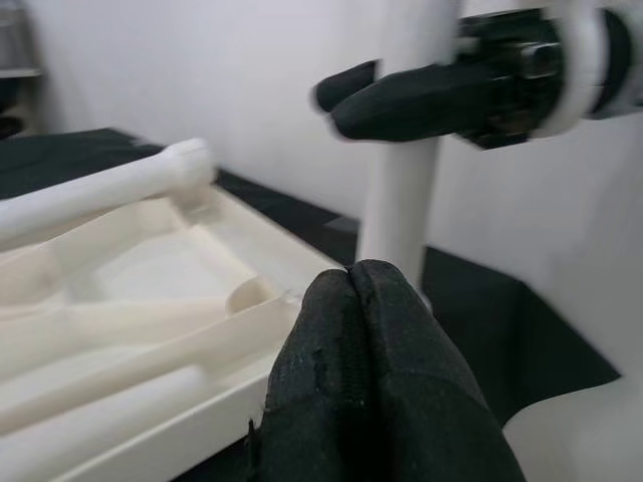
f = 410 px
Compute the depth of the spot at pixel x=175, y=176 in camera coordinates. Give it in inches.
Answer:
16.4 inches
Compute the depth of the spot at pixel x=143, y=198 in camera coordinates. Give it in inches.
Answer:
16.2 inches
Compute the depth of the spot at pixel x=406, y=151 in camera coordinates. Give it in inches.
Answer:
7.7 inches
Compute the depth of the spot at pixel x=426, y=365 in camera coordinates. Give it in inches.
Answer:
2.4 inches
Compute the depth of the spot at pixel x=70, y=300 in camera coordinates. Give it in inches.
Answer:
11.9 inches
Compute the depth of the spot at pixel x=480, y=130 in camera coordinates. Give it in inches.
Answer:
7.5 inches
